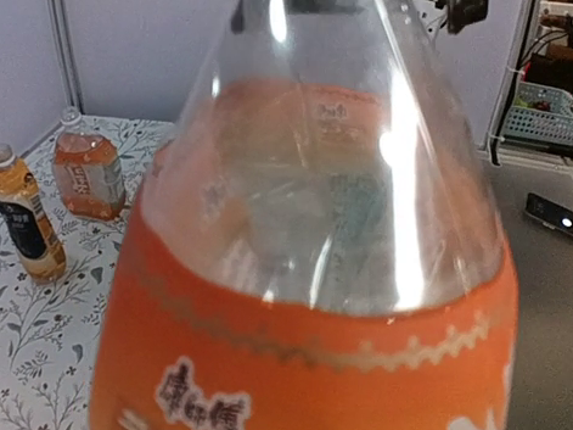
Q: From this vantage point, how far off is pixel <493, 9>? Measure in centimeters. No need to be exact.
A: Depth: 67 centimeters.
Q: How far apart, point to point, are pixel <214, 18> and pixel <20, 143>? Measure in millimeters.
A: Best guess: 519 millimeters.
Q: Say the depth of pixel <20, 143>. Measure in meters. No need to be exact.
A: The camera is 0.79 meters from pixel <20, 143>.
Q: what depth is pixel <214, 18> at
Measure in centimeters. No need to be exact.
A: Pixel <214, 18> sits about 79 centimeters away.
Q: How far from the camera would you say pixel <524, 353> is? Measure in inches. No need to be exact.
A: Approximately 19 inches.
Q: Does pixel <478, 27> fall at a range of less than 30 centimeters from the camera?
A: no
